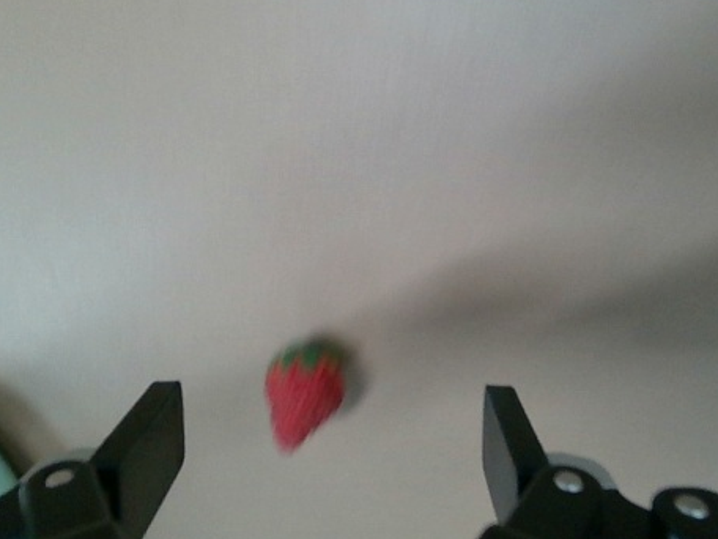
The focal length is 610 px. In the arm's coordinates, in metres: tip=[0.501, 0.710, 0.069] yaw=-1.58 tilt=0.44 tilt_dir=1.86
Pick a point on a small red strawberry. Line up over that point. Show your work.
Small red strawberry: at (304, 382)
Where the gripper would land: (426, 300)
Gap right in the picture ≈ -0.048 m
Gap up in the picture ≈ -0.039 m
Picture right, in the arm's axes = (cos(yaw), sin(yaw)) = (cos(-1.58), sin(-1.58)) = (-0.009, -1.000)
Picture up, in the arm's axes = (-sin(yaw), cos(yaw)) = (1.000, -0.009)
Move = gap right × picture right + gap up × picture up = -0.048 × (-0.009, -1.000) + (-0.039) × (1.000, -0.009) = (-0.039, 0.048) m
New position = tip + move = (0.501, 0.710) + (-0.039, 0.048) = (0.462, 0.758) m
Length of the move = √((-0.039)² + 0.048²) = 0.062 m
Already lined up (within 0.02 m)? 0.062 ≥ 0.02, so no
